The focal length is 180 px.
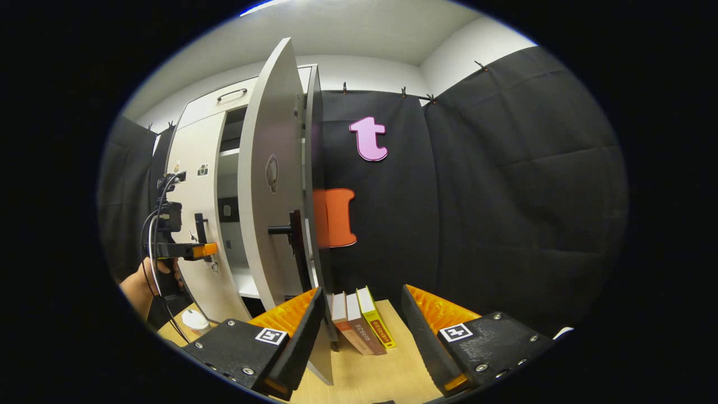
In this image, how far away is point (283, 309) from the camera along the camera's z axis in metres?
0.099

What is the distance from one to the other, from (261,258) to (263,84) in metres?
0.208

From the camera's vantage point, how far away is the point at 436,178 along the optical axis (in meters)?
0.824

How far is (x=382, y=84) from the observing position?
2.841ft

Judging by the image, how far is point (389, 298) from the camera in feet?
2.622

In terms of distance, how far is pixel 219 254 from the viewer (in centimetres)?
30.8

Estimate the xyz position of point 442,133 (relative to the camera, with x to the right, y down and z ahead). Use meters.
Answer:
(0.416, -0.420, 0.770)

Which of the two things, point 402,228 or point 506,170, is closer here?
point 506,170

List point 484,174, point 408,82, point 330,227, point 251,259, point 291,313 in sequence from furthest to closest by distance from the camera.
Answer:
point 408,82, point 330,227, point 484,174, point 251,259, point 291,313

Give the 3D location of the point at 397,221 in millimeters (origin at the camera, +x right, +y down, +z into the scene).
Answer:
(175, 81, 810)

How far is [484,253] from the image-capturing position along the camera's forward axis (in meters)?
0.575

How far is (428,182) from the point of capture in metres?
0.818

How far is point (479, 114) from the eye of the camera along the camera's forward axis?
526mm

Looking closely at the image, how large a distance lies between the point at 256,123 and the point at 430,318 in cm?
22.7

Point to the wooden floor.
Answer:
(381, 376)

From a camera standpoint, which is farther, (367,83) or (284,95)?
(367,83)

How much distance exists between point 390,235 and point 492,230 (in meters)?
0.454

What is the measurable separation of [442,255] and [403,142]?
67.8 cm
